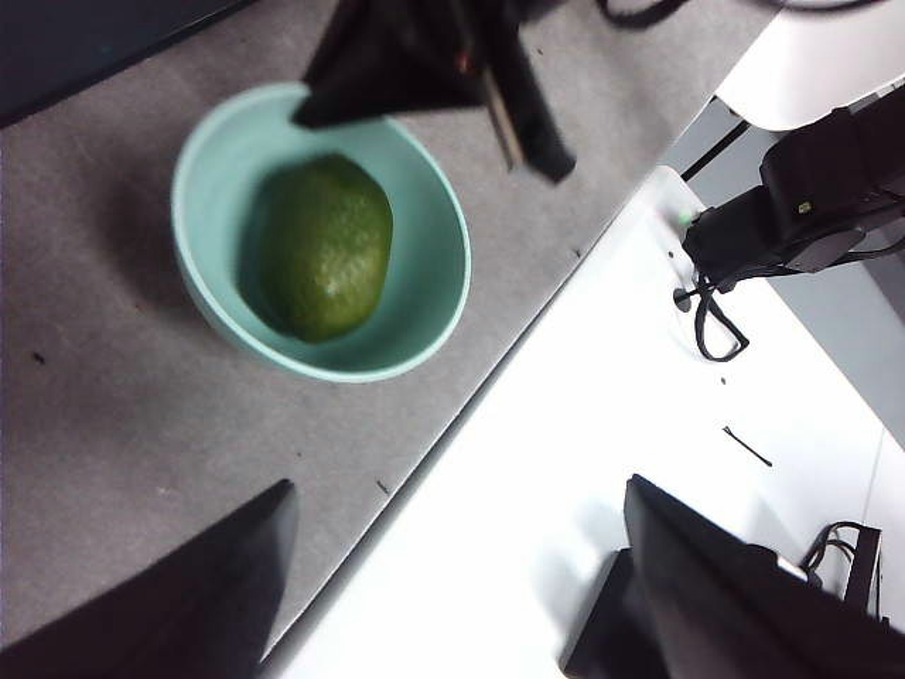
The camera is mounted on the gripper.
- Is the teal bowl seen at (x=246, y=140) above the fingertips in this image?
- yes
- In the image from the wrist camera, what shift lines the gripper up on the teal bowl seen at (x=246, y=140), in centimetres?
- left by 9.2cm; up by 5.5cm
